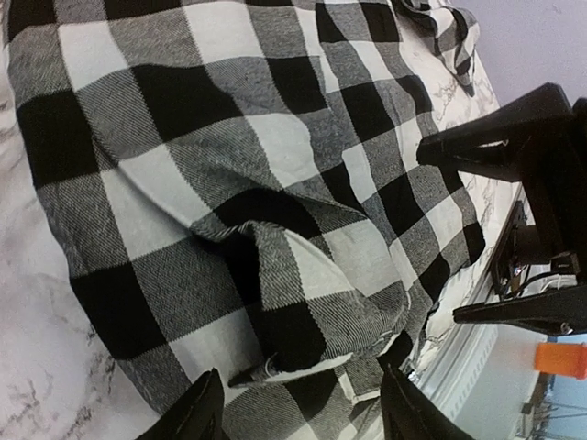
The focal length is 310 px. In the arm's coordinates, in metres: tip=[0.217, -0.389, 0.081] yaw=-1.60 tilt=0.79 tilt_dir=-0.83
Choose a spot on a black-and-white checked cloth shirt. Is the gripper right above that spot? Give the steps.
Black-and-white checked cloth shirt: pixel (251, 226)
Where the gripper would land: (284, 376)
Offset right in the picture ~ -0.006 m
Offset up in the picture ~ 0.055 m
Picture right, in the arm's axes = (cos(yaw), sin(yaw)) = (cos(-1.60), sin(-1.60)) = (-0.029, -1.000)
Picture up, in the arm's axes = (-sin(yaw), cos(yaw)) = (1.000, -0.029)
Move = offset right * picture right + offset up * picture up = -0.006 * (-0.029, -1.000) + 0.055 * (1.000, -0.029) = (0.055, 0.004) m
Target = tip + move = (0.217, -0.389) + (0.055, 0.004) = (0.272, -0.385) m
Distance to move = sqrt(0.055**2 + 0.004**2) = 0.055 m
Lined up (within 0.02 m)? 0.055 >= 0.02, so no
